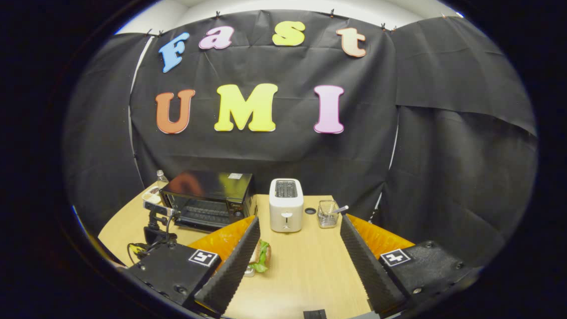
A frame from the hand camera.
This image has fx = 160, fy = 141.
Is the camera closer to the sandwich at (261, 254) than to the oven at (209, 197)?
Yes.
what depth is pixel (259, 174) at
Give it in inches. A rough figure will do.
Approx. 35 inches.
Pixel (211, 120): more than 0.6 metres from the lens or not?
Yes.
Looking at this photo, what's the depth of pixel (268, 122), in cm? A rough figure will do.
Approx. 83 centimetres.
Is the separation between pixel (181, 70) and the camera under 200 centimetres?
Yes.
